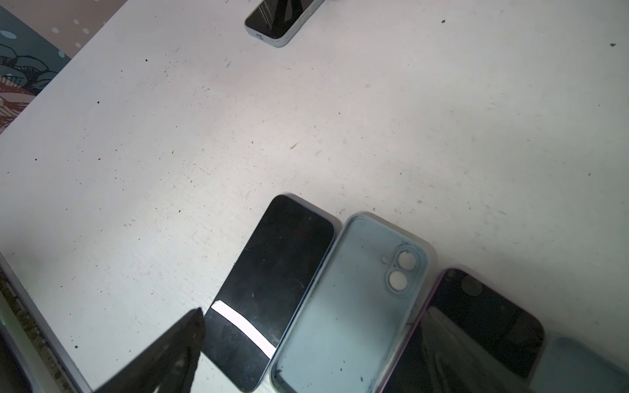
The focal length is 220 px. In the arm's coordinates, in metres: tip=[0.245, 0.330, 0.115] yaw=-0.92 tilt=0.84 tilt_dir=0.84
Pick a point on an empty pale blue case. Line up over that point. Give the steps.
Empty pale blue case: pixel (347, 306)
Spot straight below the gripper: (335, 299)
Offset right in the image ≈ 0.010 m
Offset up in the image ≈ -0.005 m
Image right, in the arm's axes = (cos(yaw), sin(yaw)) = (cos(-0.92), sin(-0.92)) = (0.606, -0.796)
Image up, in the arm's axes = (-sin(yaw), cos(yaw)) = (0.796, 0.606)
Move = offset right * image right + offset up * image up = 0.010 * (0.606, -0.796) + (-0.005) * (0.796, 0.606) = (0.002, -0.011) m
Goal = tip + move = (0.245, 0.330) + (0.002, -0.011) = (0.247, 0.319) m
Length of the move = sqrt(0.002^2 + (-0.011)^2) = 0.011 m
Lined up before moving (within 0.02 m)? 0.011 < 0.02, so yes
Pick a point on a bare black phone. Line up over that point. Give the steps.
Bare black phone: pixel (278, 282)
Spot straight below the gripper: (335, 299)
Offset right in the image ≈ -0.050 m
Offset up in the image ≈ 0.013 m
Image right, in the arm's axes = (cos(yaw), sin(yaw)) = (cos(-0.92), sin(-0.92)) = (0.606, -0.796)
Image up, in the arm's axes = (-sin(yaw), cos(yaw)) = (0.796, 0.606)
Move = offset right * image right + offset up * image up = -0.050 * (0.606, -0.796) + 0.013 * (0.796, 0.606) = (-0.020, 0.048) m
Goal = tip + move = (0.245, 0.330) + (-0.020, 0.048) = (0.225, 0.378) m
Length of the move = sqrt((-0.020)^2 + 0.048^2) = 0.052 m
Lined up before moving (within 0.02 m)? 0.052 >= 0.02, so no
